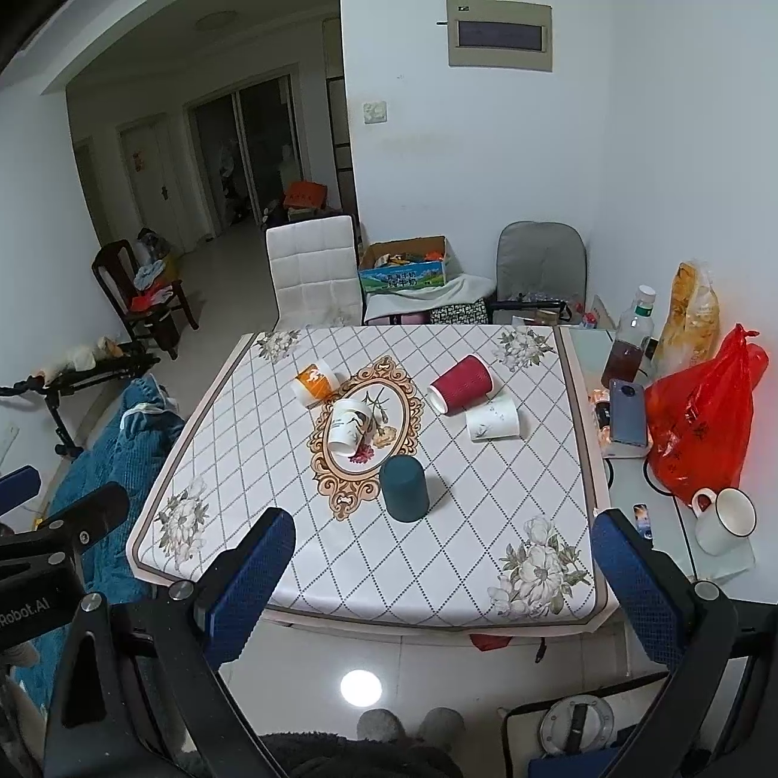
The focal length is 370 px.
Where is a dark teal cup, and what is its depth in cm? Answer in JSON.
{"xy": [404, 488], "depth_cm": 54.7}
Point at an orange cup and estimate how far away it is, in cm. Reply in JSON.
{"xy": [316, 381], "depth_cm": 77.2}
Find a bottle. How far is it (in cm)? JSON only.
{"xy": [627, 341], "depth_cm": 72.9}
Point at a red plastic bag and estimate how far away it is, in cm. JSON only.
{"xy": [702, 419], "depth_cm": 53.5}
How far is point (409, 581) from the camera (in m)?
0.537
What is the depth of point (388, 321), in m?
1.405
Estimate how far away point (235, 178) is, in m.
3.813
